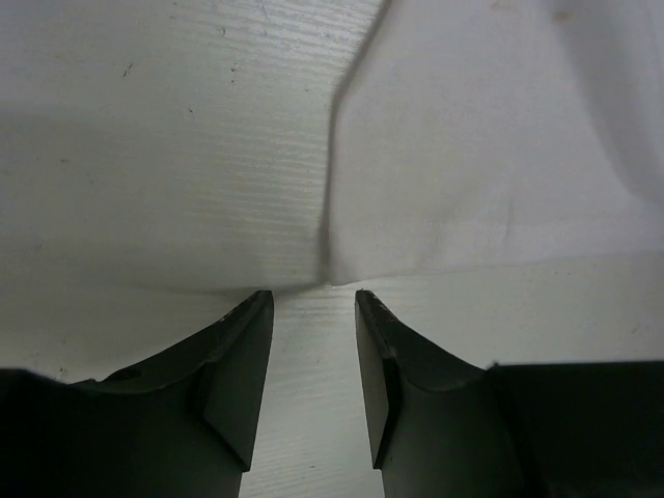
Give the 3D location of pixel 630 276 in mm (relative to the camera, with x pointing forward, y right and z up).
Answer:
(238, 182, -13)

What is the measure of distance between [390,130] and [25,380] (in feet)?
0.450

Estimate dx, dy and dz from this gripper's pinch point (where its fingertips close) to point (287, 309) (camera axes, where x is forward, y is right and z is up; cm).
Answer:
(1.0, -1.0, -0.5)

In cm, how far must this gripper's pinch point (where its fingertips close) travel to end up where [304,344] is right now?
2.9

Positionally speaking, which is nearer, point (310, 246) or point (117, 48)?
point (117, 48)

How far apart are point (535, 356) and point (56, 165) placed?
0.245 m

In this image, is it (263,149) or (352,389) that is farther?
(352,389)

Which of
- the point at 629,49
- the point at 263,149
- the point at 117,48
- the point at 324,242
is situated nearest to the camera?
the point at 117,48

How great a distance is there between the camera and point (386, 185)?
0.157 metres

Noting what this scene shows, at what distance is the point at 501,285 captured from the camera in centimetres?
20.0

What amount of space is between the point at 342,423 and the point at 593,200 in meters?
0.168

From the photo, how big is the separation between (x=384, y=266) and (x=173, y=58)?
0.107m

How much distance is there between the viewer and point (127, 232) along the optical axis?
12.8cm

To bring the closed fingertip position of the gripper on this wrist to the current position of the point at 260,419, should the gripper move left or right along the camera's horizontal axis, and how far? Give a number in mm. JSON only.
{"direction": "left", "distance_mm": 23}

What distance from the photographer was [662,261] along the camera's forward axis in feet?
0.803

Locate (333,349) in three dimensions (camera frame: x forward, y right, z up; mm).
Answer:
(175, 4, -41)

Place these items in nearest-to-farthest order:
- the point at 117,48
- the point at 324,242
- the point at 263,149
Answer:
the point at 117,48 < the point at 263,149 < the point at 324,242

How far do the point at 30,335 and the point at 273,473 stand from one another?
12.0cm

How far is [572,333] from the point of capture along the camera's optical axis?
0.236 metres

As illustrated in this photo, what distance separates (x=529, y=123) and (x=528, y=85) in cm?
1.6

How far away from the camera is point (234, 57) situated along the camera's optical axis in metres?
0.122

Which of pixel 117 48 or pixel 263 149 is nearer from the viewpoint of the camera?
pixel 117 48

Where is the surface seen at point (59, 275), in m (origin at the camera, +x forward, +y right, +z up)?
(0.125, -0.083, -0.006)

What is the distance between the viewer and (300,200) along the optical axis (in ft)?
0.479

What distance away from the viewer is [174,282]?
140 millimetres

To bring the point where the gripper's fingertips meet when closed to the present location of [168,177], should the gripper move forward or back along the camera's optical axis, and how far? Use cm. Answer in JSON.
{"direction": "back", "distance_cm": 2.2}

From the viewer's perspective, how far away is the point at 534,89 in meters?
0.166
